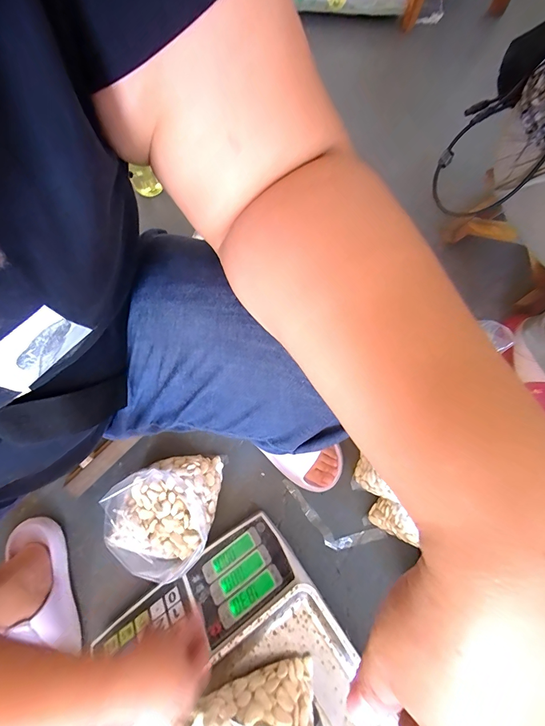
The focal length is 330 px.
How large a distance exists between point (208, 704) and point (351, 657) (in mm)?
176

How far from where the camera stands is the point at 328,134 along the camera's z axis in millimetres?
176

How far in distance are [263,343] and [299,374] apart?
3.0 centimetres

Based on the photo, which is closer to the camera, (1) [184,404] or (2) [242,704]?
(1) [184,404]

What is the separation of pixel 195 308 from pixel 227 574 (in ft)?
1.469

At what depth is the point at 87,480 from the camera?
1.857 feet

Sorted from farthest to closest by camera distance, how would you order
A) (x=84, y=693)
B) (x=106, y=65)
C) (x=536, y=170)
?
(x=536, y=170) → (x=84, y=693) → (x=106, y=65)

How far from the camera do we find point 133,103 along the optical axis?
14.8 centimetres

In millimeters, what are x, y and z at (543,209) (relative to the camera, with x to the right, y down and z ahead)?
(376, -213, 464)

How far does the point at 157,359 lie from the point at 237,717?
15.54 inches

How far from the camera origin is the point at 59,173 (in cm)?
13.8

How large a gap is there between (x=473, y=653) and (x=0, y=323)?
0.206 m

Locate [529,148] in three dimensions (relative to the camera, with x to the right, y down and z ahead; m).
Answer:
(0.365, -0.305, 0.473)

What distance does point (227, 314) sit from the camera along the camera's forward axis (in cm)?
22.8

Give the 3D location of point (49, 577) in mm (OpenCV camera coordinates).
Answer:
(-345, 332, 516)

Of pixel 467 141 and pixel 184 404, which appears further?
pixel 467 141

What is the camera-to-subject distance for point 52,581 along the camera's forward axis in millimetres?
517

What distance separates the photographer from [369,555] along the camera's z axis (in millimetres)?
558

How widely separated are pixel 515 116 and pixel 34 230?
0.661m

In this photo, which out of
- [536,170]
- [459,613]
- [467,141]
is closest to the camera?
[459,613]

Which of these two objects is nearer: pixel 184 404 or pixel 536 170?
pixel 184 404

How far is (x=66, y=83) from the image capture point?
12.2 centimetres

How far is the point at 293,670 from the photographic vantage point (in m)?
0.406
